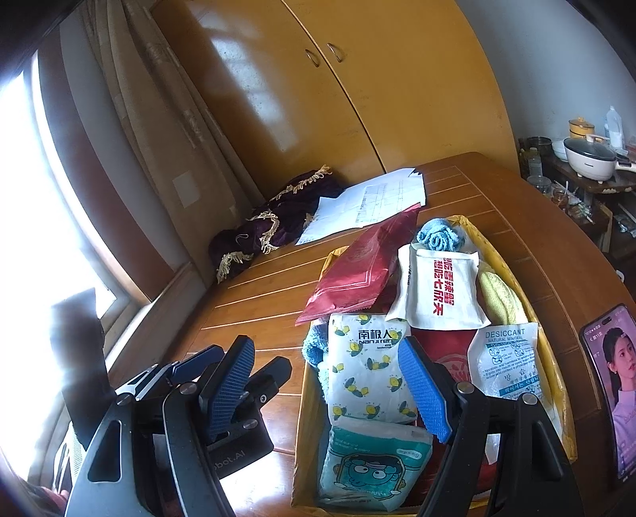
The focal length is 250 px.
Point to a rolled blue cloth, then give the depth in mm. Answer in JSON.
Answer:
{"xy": [439, 235], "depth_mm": 195}

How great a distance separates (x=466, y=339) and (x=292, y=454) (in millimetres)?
178

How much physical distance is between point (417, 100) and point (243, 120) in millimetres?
517

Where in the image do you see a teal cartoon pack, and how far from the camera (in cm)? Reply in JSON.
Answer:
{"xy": [369, 461], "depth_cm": 10.3}

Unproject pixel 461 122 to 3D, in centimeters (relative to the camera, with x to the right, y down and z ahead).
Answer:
(37.8, -41.5, 49.8)

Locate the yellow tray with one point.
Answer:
(554, 381)

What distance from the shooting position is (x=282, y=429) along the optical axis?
20.4 centimetres

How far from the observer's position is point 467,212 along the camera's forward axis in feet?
1.099

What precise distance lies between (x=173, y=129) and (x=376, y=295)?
69.0 centimetres

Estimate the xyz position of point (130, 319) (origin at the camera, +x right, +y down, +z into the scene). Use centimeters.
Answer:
(-48.2, 11.3, 46.1)

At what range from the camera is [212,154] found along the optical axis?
0.596 metres

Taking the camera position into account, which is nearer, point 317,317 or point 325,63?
point 317,317

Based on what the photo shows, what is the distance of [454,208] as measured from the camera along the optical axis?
360 mm

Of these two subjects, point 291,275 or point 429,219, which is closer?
point 429,219

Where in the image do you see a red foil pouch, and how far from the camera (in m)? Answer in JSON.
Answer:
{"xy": [357, 271], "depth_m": 0.195}

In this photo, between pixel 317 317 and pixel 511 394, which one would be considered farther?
pixel 317 317

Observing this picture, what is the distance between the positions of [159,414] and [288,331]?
259 mm

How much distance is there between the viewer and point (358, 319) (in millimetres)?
155

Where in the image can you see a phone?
[612, 381]

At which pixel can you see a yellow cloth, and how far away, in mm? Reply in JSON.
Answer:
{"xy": [498, 296], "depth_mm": 153}

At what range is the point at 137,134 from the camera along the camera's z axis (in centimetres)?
39.8

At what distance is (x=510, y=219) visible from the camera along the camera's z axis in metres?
0.271

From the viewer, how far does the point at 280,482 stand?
0.513 ft
